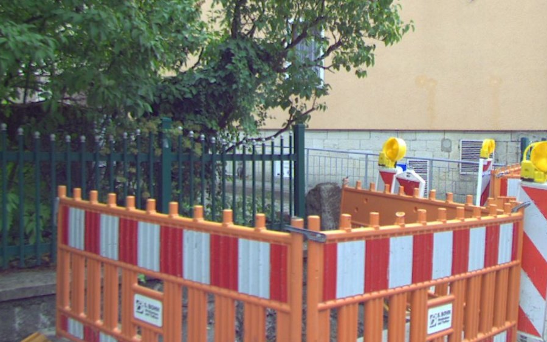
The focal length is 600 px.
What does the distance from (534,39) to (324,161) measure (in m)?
4.78

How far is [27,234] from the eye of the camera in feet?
16.0

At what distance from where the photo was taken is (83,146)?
14.8 ft

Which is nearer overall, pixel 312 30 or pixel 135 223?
pixel 135 223

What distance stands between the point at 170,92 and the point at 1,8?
1566mm

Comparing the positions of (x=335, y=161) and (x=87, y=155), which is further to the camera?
(x=335, y=161)

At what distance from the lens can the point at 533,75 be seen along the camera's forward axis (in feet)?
36.4

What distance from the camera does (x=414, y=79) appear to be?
12.1 m

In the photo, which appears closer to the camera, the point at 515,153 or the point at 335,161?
the point at 515,153

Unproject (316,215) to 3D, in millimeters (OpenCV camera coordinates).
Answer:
(443, 432, 6179)

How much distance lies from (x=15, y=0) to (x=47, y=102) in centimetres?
86

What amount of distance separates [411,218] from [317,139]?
10.7 ft

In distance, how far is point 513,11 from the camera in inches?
441

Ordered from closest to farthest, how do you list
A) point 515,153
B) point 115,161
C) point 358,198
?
point 115,161 → point 358,198 → point 515,153

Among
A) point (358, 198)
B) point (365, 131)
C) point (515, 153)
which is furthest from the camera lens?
point (365, 131)

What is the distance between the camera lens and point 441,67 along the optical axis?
39.0ft

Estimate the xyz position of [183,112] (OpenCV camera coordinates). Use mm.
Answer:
(-896, -559, 5942)

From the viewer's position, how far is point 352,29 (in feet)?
19.9

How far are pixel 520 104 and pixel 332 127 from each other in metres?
3.82

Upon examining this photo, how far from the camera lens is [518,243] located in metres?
9.54

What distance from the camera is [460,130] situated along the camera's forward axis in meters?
11.8

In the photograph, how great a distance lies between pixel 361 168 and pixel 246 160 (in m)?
7.43

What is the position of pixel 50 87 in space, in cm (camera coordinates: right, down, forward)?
(-152, -54, 405)
